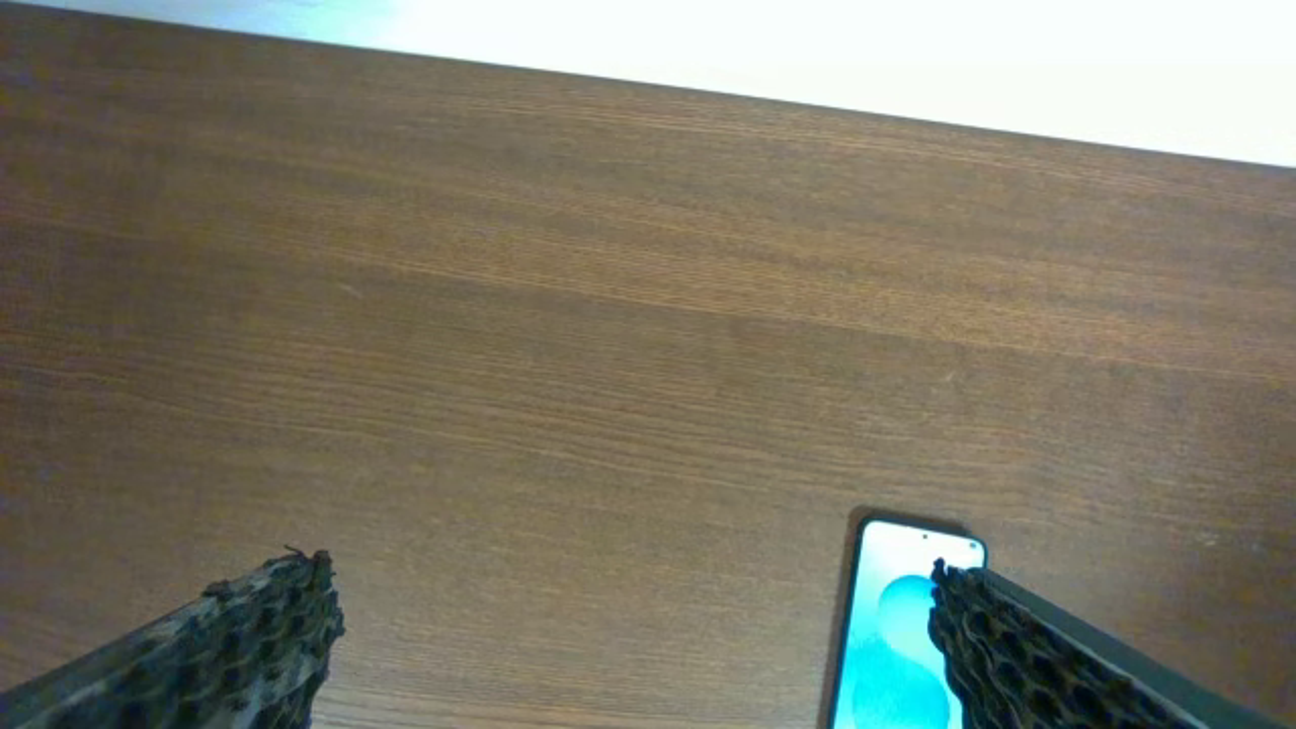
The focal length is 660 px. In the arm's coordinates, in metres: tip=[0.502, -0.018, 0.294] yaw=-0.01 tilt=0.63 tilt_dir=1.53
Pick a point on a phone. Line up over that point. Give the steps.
Phone: at (894, 695)
Spot straight below the gripper: (634, 512)
Gap right in the picture ≈ 0.152 m
Gap up in the picture ≈ -0.104 m
Picture right, in the arm's axes = (cos(yaw), sin(yaw)) = (cos(-0.01), sin(-0.01)) = (1.000, -0.010)
Picture up, in the arm's axes = (-sin(yaw), cos(yaw)) = (0.010, 1.000)
Move = gap right × picture right + gap up × picture up = 0.152 × (1.000, -0.010) + (-0.104) × (0.010, 1.000) = (0.151, -0.106) m
Goal = tip + move = (0.502, -0.018) + (0.151, -0.106) = (0.653, -0.124) m
Distance to move = √(0.151² + (-0.106)²) = 0.184 m
Lined up to begin with (within 0.02 m)? 0.184 ≥ 0.02, so no
